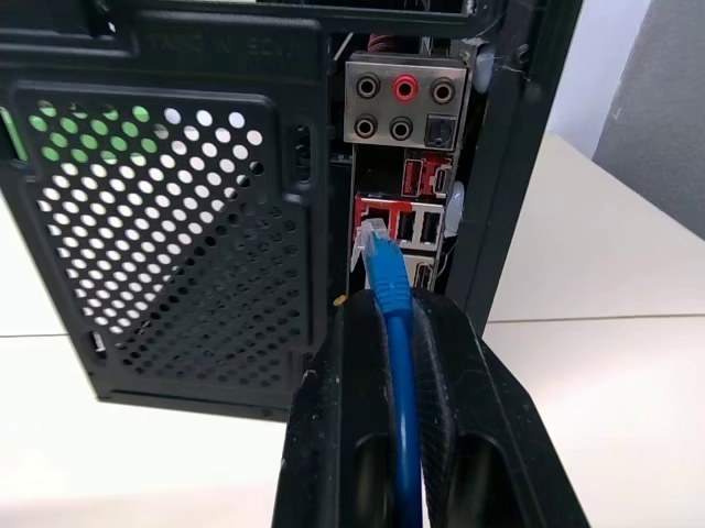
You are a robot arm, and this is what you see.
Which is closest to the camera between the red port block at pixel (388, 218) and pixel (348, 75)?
Pixel (348, 75).

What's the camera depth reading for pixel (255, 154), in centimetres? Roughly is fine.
15 cm.

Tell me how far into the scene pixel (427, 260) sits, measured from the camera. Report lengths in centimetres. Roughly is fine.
17 cm.

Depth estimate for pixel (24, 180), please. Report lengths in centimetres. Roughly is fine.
16 cm.

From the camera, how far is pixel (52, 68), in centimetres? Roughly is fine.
14 cm.

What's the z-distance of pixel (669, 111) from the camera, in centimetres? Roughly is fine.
54 cm.

